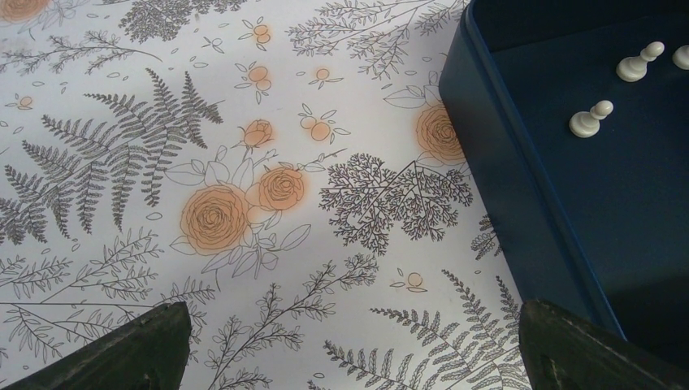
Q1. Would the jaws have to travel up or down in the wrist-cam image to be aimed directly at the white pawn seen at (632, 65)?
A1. up

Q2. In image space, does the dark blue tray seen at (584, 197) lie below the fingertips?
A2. no

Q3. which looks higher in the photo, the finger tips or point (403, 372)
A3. the finger tips

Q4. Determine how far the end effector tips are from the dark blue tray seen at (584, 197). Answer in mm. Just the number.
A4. 168

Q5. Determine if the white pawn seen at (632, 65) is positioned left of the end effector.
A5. no

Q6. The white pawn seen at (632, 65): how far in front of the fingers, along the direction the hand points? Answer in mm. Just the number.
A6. 155

